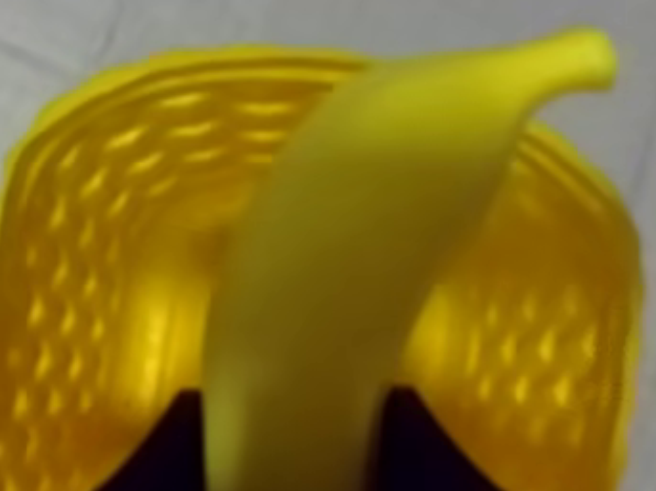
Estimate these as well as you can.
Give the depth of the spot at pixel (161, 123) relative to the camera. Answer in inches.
8.1 in
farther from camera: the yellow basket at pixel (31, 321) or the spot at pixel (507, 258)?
The spot at pixel (507, 258)
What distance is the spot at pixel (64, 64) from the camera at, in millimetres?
289 mm
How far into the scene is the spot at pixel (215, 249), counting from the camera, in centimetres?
27.8 cm
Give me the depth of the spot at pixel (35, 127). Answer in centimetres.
17.8 cm
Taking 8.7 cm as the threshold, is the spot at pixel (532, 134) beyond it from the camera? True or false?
True
